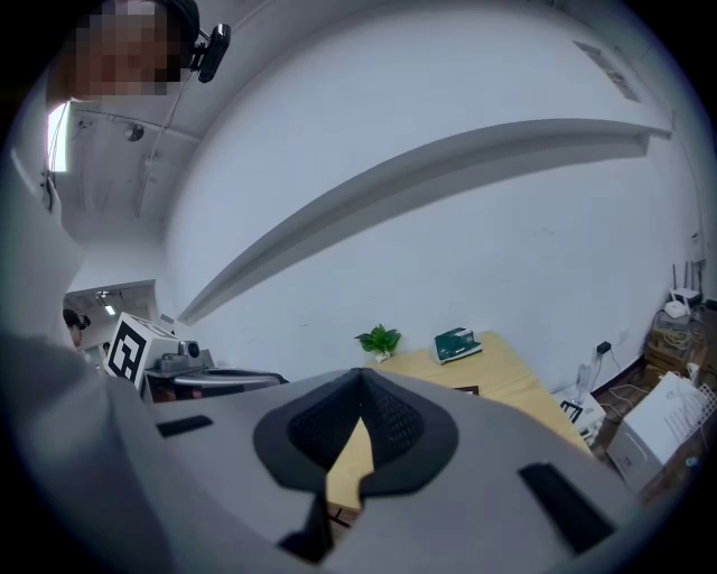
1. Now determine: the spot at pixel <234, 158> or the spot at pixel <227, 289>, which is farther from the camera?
the spot at pixel <227, 289>
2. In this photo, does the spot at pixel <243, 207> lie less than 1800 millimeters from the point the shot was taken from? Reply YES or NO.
YES
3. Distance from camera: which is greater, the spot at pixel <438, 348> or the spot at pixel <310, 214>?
the spot at pixel <310, 214>
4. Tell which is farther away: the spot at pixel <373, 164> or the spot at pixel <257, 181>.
the spot at pixel <257, 181>
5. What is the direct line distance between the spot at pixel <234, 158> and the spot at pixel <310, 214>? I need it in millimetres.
824 millimeters
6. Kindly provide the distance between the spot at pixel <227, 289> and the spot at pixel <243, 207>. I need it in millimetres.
806 millimeters
